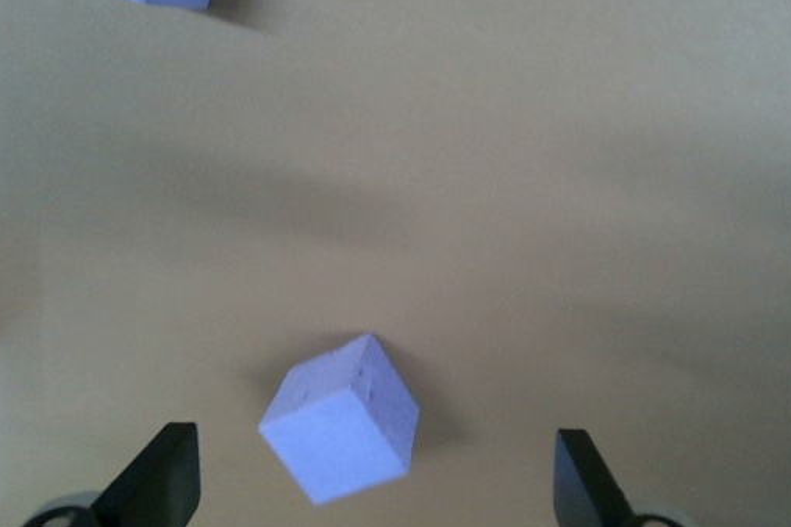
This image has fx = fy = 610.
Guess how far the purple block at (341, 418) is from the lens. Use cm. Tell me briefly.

31.6 centimeters, roughly.

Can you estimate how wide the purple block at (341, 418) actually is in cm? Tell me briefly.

Looks like 8.4 centimeters.

